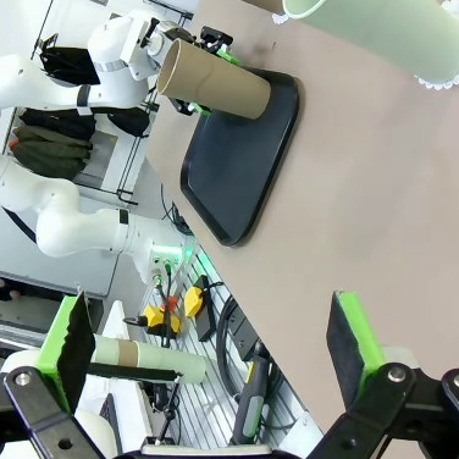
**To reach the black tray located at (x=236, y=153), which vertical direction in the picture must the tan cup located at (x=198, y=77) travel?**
Down.

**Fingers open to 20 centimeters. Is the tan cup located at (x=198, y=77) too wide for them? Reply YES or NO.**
NO.

